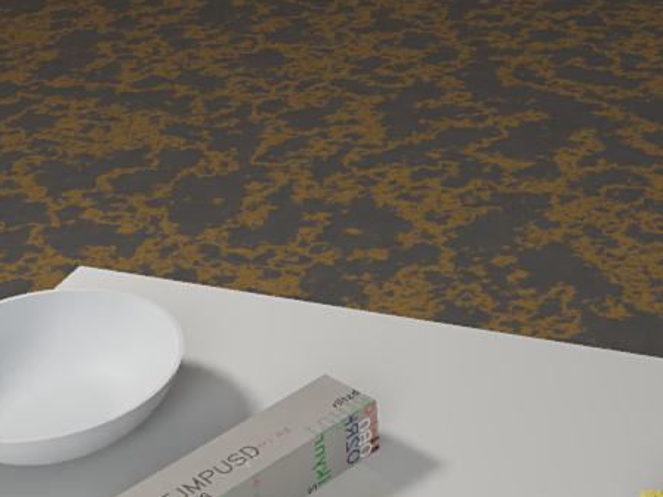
deeper object, the bowl at (45, 374) vs the box at (227, 488): the bowl
point (579, 170) depth (from camera): 2.761m
sensor-to-point (68, 197) distance: 2.807m
